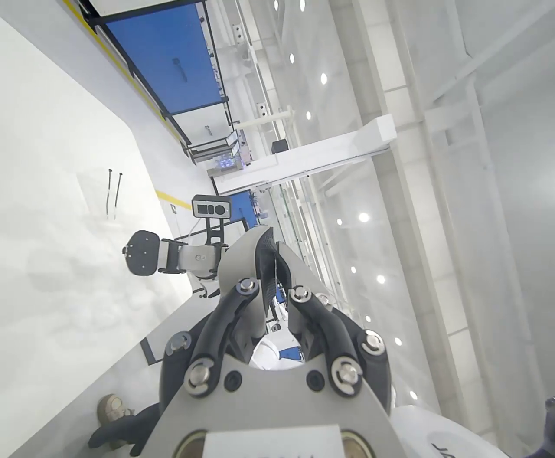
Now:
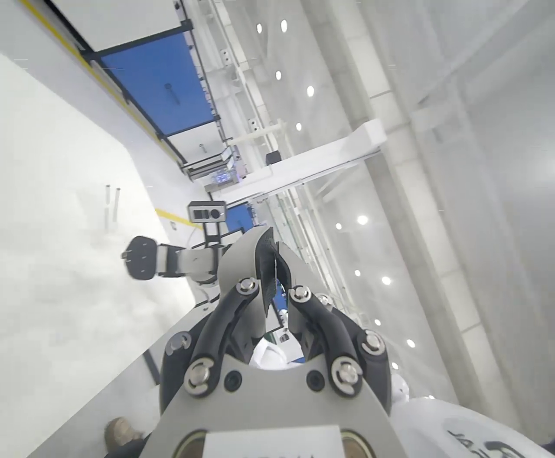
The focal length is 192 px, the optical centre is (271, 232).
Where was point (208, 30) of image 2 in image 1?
[221, 2]
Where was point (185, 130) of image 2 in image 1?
[191, 110]
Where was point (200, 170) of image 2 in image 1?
[204, 153]
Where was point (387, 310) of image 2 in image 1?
[379, 308]
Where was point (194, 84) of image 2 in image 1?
[204, 61]
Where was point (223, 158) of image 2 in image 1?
[229, 142]
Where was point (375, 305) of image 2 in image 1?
[367, 302]
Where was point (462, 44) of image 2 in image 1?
[488, 42]
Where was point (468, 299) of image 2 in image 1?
[459, 303]
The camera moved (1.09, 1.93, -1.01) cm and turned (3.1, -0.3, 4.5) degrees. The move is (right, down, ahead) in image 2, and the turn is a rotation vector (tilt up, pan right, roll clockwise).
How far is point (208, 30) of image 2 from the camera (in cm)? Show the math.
Match in image 1: (221, 2)
Lens distortion: small
With the camera's turn undone = (221, 2) rotated by (-3.1, 0.3, -4.5) degrees = (209, 30)
Shift in x = 209 − 208 = 1 px, too small to triangulate
Estimated depth ≈ 358.8 cm
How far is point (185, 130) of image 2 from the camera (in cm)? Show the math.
Match in image 1: (191, 110)
Lens distortion: small
With the camera's turn undone = (191, 110) rotated by (-3.1, 0.3, -4.5) degrees = (186, 131)
Shift in x = 186 − 185 = 1 px, too small to triangulate
Estimated depth ≈ 231.3 cm
